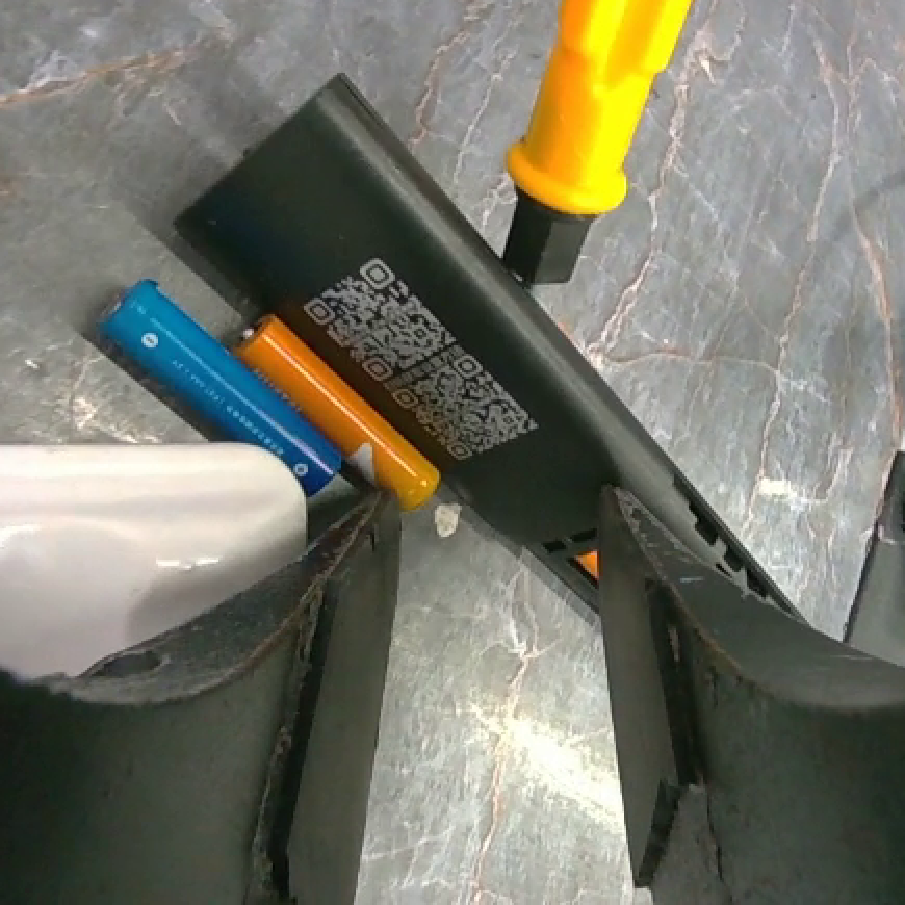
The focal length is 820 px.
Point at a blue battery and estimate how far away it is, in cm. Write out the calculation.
Pixel: (161, 338)
Endpoints: (118, 300), (325, 483)
Size in the image = sqrt((325 - 118)^2 + (483 - 300)^2) = 276 px
Real size ≈ 4.3 cm
Depth = focal length * real size / size in the image = 820 * 4.3 / 276 = 12.8 cm
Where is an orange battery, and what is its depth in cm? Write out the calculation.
Pixel: (271, 348)
Endpoints: (251, 331), (426, 497)
Size in the image = sqrt((426 - 251)^2 + (497 - 331)^2) = 241 px
Real size ≈ 4.3 cm
Depth = focal length * real size / size in the image = 820 * 4.3 / 241 = 14.6 cm
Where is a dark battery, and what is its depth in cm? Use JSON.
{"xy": [331, 227], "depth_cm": 12.1}
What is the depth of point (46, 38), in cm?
12.2
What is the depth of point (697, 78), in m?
0.232
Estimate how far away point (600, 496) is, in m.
0.147
